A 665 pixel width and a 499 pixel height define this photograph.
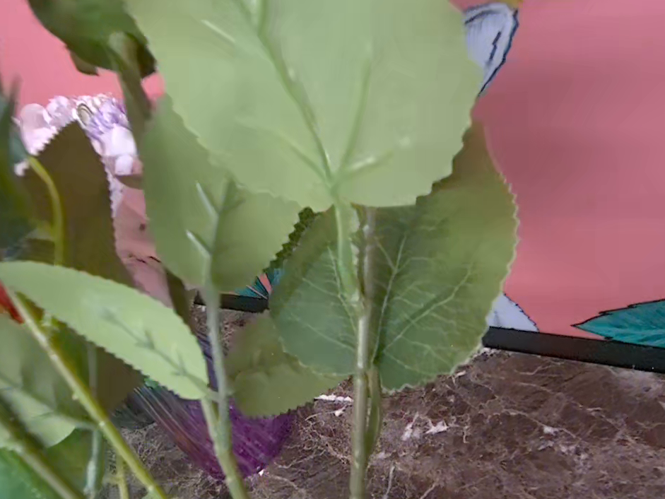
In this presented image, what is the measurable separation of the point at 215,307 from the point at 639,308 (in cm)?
40.0

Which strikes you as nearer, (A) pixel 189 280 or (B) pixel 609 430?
(A) pixel 189 280

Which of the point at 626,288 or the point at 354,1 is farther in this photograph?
the point at 626,288

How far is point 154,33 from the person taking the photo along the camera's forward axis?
0.361 ft

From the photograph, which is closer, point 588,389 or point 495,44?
point 495,44

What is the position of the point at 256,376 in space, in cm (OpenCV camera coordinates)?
(-2.3, 3.7, 14.2)

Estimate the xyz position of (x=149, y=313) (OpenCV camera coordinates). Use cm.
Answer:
(-4.6, 1.6, 12.2)

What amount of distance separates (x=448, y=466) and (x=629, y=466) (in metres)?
0.142

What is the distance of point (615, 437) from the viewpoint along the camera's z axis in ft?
1.167

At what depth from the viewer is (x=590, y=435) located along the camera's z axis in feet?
1.194

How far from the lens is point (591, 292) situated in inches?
15.96

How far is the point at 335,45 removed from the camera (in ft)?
0.319

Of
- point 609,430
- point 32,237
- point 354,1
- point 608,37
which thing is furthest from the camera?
point 609,430

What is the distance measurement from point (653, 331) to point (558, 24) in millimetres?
275

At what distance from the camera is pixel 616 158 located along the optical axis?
0.316 meters

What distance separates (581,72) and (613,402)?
0.819 feet

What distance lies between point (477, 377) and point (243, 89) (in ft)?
1.283

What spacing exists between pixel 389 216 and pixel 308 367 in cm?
5.2

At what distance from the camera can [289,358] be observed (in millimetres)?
143

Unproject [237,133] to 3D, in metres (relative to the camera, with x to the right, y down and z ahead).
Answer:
(-0.022, -0.025, 0.119)

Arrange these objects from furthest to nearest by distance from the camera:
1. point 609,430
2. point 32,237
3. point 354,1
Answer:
point 609,430
point 32,237
point 354,1

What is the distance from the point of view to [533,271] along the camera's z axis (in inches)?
16.43

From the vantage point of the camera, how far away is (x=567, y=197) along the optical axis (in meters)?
0.352
